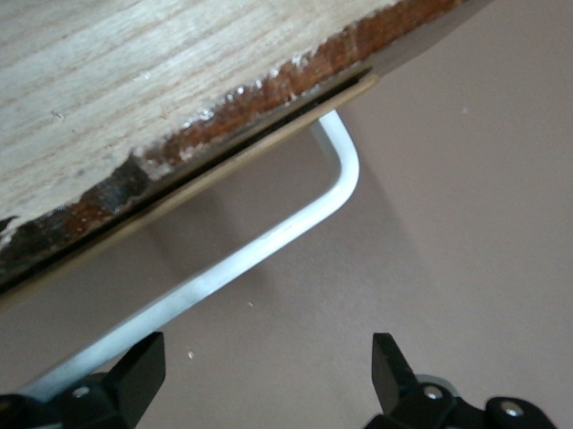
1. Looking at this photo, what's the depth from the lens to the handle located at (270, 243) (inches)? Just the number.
5.3
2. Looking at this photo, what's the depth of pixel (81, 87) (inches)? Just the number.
4.2
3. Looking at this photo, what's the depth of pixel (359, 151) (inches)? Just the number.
10.9
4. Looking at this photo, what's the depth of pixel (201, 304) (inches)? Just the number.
9.9
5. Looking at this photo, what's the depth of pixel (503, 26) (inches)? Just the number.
12.0
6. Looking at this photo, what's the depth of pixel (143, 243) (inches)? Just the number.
9.8
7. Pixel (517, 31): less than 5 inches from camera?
no
